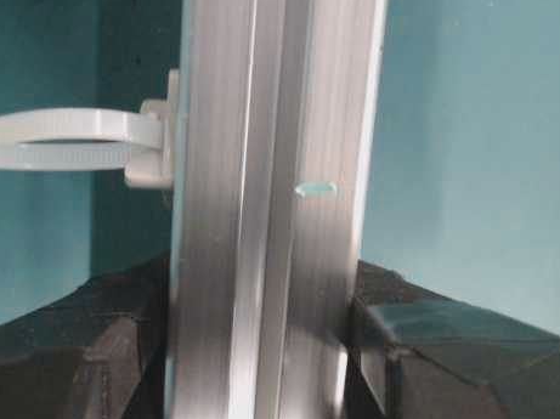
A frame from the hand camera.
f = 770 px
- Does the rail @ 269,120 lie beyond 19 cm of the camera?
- Nope.
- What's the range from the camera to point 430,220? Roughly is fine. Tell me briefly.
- In camera coordinates, point 430,220 has a depth of 19 cm.
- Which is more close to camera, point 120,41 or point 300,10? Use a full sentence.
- Out of point 120,41 and point 300,10, closest to the camera is point 300,10.
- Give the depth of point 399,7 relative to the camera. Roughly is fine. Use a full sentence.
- Relative to the camera, point 399,7 sits at a depth of 18 cm.
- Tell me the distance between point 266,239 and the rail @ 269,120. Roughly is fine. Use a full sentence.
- A string stretched from point 266,239 to the rail @ 269,120 would measure 2 cm.
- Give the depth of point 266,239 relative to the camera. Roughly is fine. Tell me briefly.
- The distance between the lens and point 266,239 is 12 cm.
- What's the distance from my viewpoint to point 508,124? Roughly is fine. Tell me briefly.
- Point 508,124 lies at roughly 18 cm from the camera.
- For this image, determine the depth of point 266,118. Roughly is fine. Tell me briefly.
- Judging by eye, point 266,118 is 12 cm from the camera.
